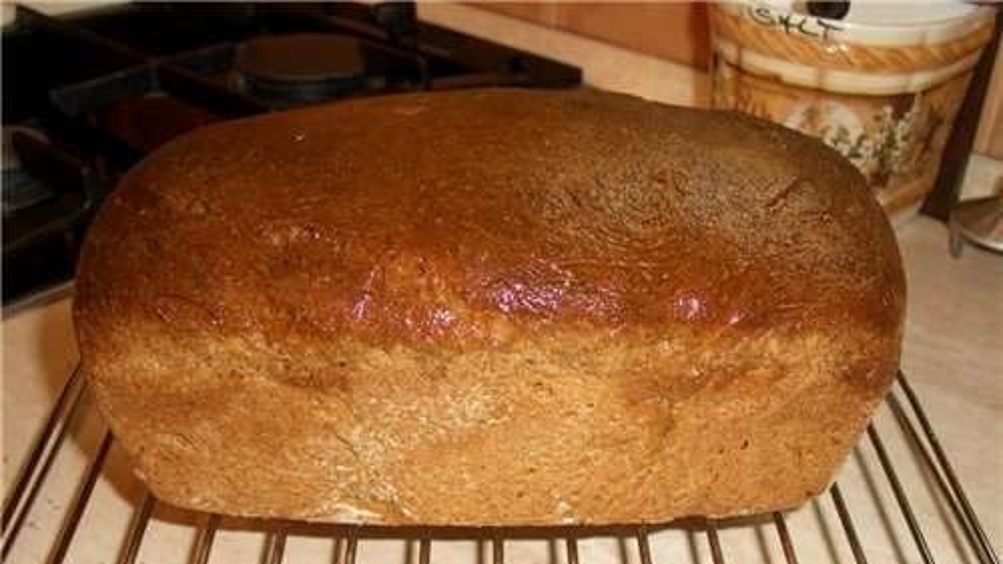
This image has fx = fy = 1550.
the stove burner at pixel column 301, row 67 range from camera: 92 cm
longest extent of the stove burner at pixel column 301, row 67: 8 cm
